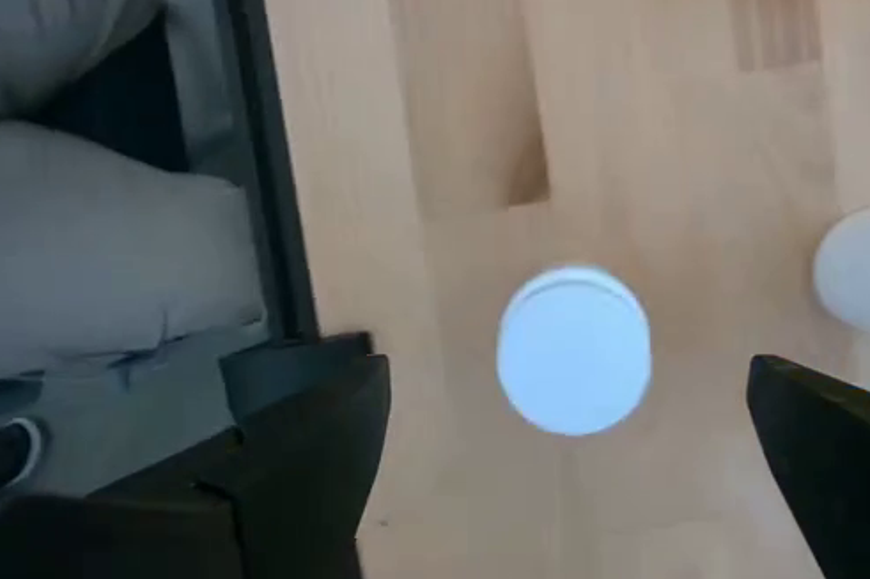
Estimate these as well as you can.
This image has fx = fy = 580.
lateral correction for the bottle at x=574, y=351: Right by 0.4 centimeters
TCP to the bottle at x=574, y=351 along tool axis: 2.0 centimeters
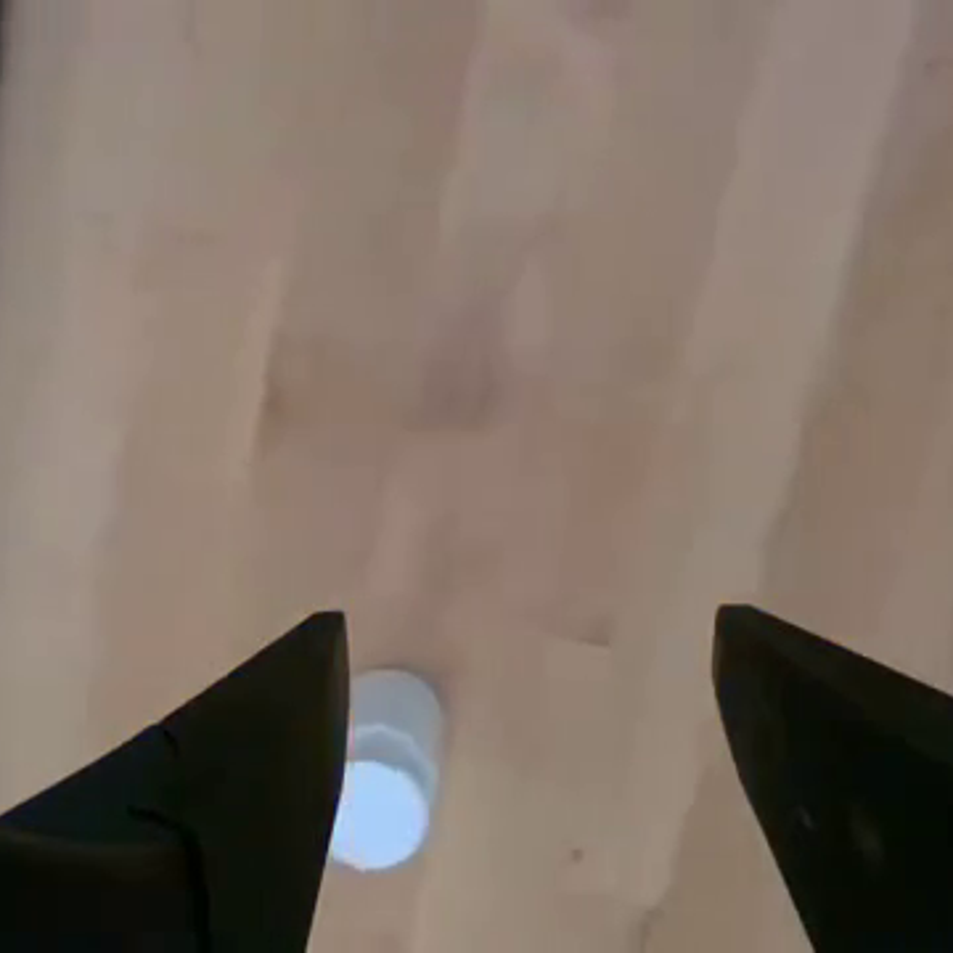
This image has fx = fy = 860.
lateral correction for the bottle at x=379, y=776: Left by 3.0 centimeters
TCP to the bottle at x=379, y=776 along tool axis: 10.8 centimeters
